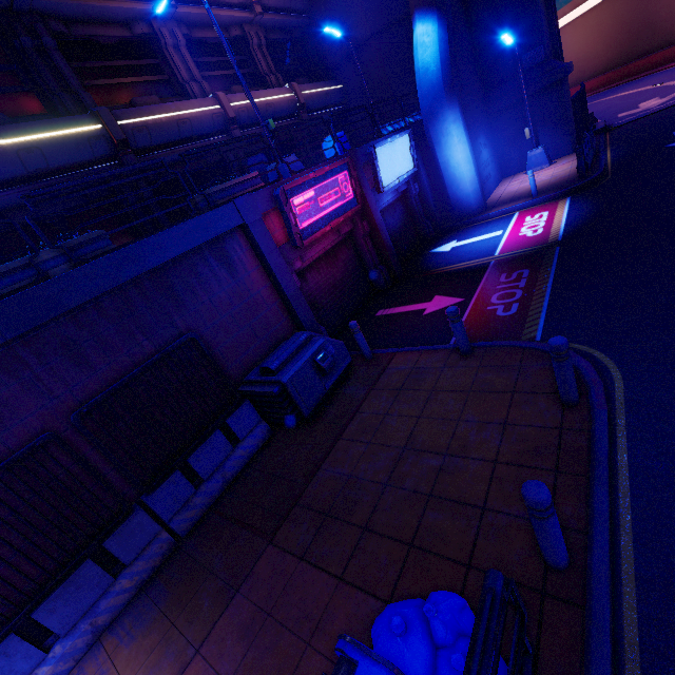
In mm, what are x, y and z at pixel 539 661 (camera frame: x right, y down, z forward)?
(1694, 2720, 2830)

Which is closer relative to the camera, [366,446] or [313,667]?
[313,667]

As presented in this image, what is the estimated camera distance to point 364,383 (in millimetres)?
7645

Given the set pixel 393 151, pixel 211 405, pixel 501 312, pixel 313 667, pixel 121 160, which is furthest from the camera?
pixel 393 151

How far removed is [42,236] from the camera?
5293mm

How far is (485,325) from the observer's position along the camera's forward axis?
25.7 ft

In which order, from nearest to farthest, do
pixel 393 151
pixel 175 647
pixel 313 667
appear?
pixel 313 667 → pixel 175 647 → pixel 393 151

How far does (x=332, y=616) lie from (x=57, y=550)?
4.46 m

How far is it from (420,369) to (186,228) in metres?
5.62

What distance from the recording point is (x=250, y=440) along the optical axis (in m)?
7.14

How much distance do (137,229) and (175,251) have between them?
700 centimetres

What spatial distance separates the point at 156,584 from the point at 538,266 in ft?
35.6

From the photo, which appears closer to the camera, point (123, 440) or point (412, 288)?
point (123, 440)

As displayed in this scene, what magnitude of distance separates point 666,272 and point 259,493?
886cm

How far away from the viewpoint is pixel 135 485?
5621 mm

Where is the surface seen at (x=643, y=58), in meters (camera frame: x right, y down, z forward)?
(29.59, -26.94, 32.59)

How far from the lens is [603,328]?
608 centimetres

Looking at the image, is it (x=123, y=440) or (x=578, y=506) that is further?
(x=123, y=440)

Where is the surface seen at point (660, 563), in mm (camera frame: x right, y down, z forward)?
(3023, 2116, 3156)

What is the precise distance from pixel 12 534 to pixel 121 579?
5.47 ft

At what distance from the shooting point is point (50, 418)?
5.24 metres

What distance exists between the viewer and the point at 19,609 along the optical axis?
4.50 metres

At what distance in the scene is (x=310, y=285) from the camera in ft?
34.8
